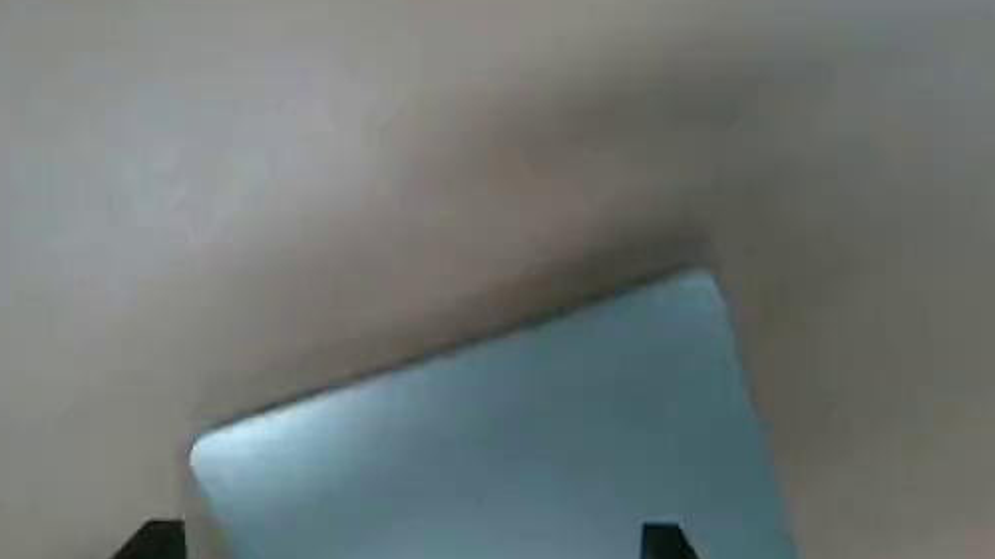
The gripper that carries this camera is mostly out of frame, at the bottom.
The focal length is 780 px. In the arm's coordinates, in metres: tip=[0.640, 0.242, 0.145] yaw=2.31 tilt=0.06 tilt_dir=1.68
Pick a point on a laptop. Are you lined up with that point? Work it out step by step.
Laptop: at (430, 522)
Spot straight below the gripper: (426, 356)
Offset right in the image ~ 0.002 m
Offset up in the image ~ -0.068 m
Image right, in the arm's axes = (cos(yaw), sin(yaw)) = (cos(2.31), sin(2.31)) = (-0.674, 0.739)
Image up, in the arm's axes = (-sin(yaw), cos(yaw)) = (-0.739, -0.674)
Move = offset right * image right + offset up * image up = 0.002 * (-0.674, 0.739) + (-0.068) * (-0.739, -0.674) = (0.049, 0.047) m
New position = tip + move = (0.640, 0.242) + (0.049, 0.047) = (0.689, 0.289) m
Distance to move = sqrt(0.049**2 + 0.047**2) = 0.068 m
Lined up (within 0.02 m)? 0.068 >= 0.02, so no
